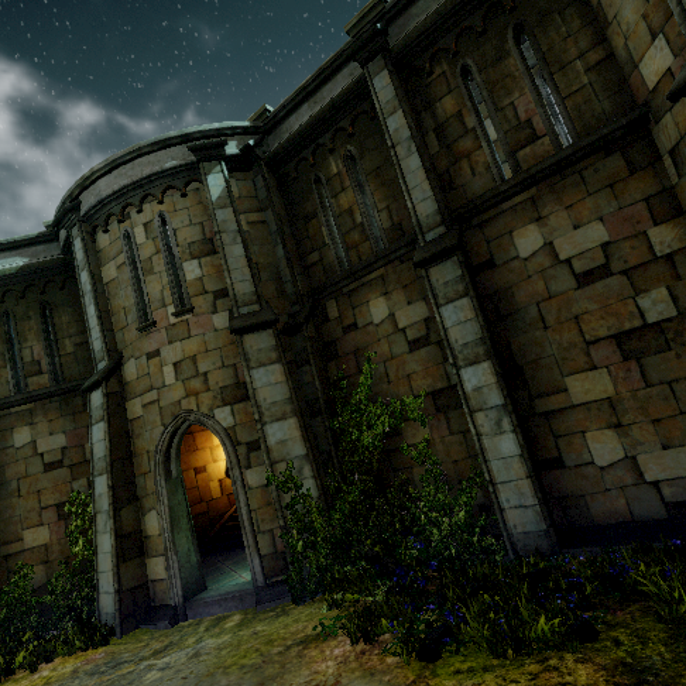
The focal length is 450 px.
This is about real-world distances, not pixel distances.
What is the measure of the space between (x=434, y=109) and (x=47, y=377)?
11.6 meters

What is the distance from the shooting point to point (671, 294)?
6.56 metres

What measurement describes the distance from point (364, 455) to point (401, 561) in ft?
8.16

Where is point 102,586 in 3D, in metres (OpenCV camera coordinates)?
(-5.09, 5.14, 9.18)

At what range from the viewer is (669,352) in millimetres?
6510

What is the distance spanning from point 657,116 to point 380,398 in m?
6.20

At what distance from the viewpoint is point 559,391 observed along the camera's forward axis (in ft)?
23.9

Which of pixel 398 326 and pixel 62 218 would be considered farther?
pixel 62 218

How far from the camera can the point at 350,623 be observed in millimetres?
5908

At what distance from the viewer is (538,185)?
7762 millimetres

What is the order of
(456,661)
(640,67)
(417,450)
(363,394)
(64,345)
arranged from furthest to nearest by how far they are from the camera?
(64,345) > (363,394) > (417,450) > (640,67) > (456,661)

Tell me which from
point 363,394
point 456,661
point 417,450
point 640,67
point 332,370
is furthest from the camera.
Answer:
point 332,370

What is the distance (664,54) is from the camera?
629 centimetres

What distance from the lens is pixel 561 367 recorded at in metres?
7.31

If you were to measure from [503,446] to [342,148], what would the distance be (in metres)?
7.06

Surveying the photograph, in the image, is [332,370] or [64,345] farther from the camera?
[64,345]

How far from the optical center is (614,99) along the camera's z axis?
23.6ft

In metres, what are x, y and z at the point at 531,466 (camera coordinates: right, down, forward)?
(2.85, 1.88, 6.95)

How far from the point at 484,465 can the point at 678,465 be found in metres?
2.52

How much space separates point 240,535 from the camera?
15.0 m

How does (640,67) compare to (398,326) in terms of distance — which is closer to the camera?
(640,67)

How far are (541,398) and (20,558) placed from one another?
40.1 ft

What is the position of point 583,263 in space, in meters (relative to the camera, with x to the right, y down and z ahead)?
(3.73, -1.23, 7.25)
